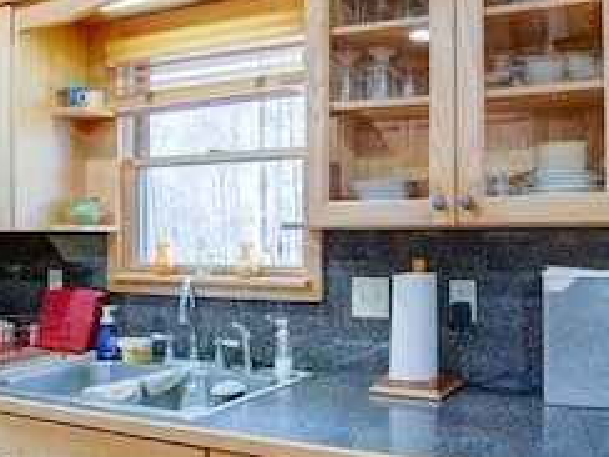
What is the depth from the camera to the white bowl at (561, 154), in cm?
148.7
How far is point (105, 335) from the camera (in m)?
2.158
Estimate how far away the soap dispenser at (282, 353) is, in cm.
184.5
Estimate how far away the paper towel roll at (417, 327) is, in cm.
162.7
